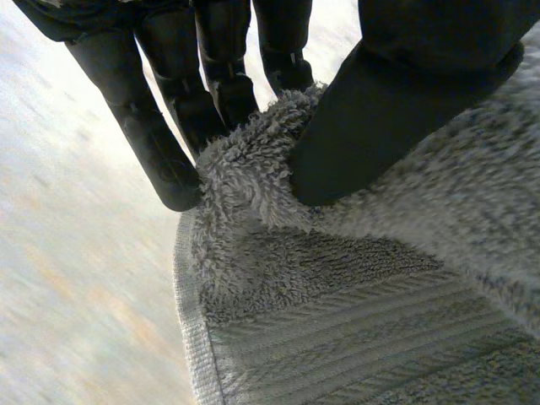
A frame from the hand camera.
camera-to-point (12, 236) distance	50.7cm
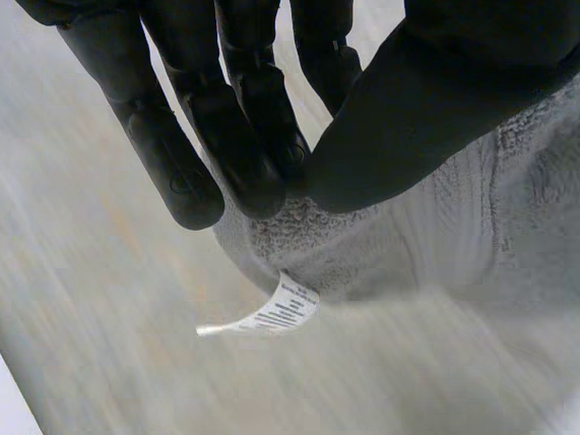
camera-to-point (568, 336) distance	55.2cm
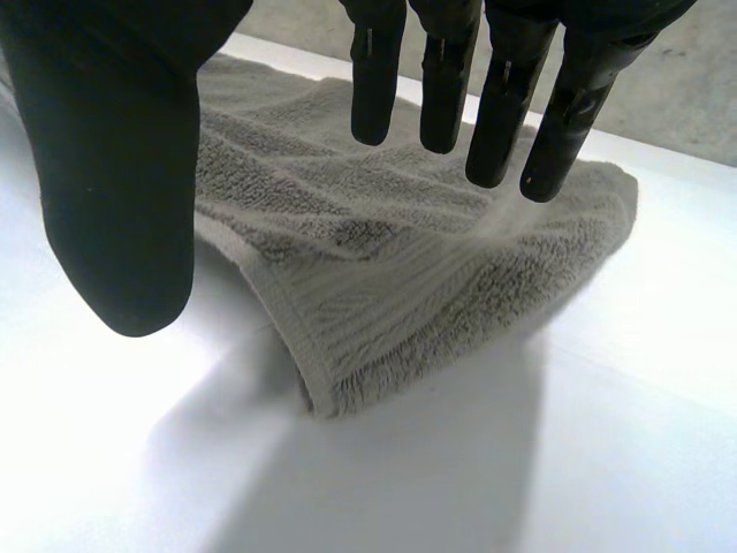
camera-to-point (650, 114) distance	59.9cm
